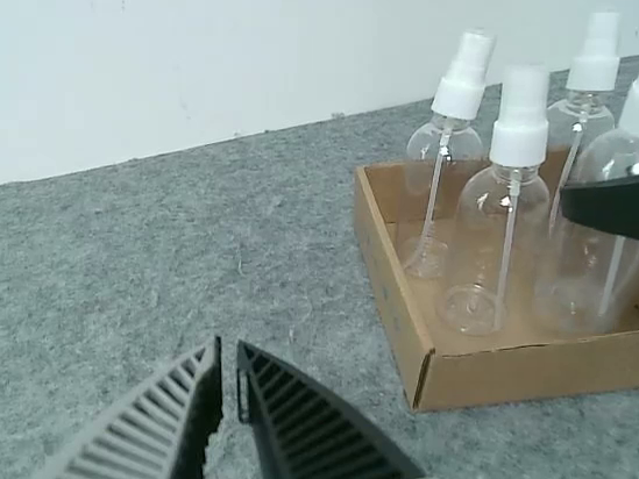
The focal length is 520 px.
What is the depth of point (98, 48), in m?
0.389
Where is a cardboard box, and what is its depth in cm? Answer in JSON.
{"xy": [448, 369], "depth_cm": 22.6}
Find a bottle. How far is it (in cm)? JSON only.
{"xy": [503, 204], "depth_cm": 24.7}
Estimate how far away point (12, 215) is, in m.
0.378
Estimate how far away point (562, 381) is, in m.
0.237
